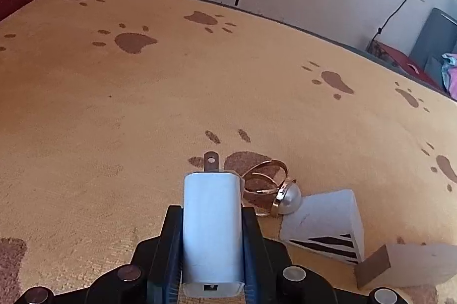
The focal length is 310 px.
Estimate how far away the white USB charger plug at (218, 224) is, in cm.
10.5
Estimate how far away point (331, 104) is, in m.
0.280
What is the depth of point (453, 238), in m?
0.188
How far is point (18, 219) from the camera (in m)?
0.127
